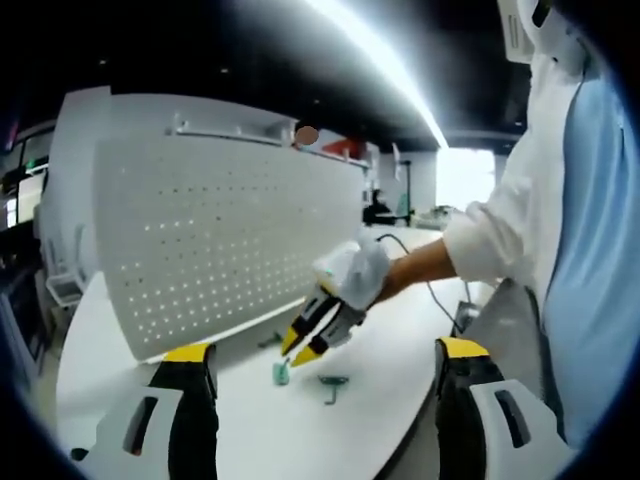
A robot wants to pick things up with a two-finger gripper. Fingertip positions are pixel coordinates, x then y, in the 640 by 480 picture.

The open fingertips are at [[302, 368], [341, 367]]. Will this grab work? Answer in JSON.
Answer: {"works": false, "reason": "misses"}

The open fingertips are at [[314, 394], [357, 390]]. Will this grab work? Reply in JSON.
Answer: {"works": false, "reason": "misses"}

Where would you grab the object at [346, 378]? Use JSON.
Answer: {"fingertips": [[304, 380], [364, 383]]}

